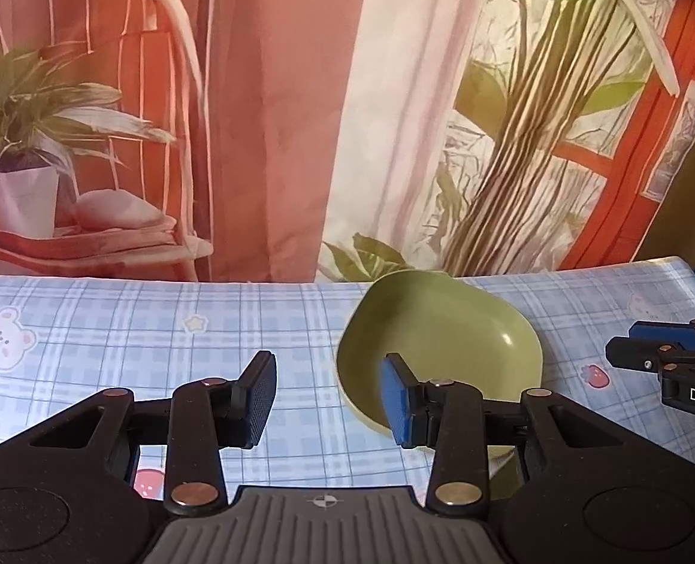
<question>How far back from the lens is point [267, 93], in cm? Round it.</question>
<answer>31 centimeters.</answer>
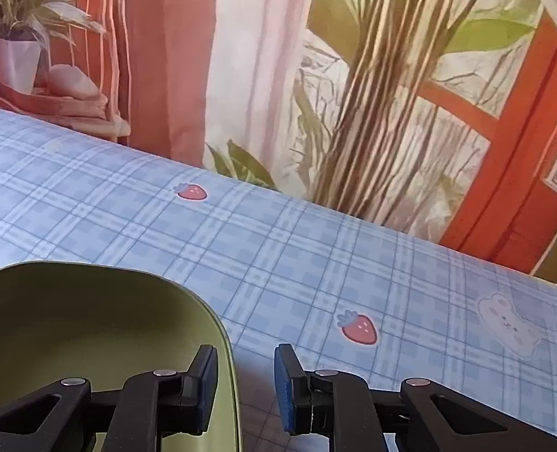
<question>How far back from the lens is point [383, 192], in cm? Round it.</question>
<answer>43 centimeters.</answer>
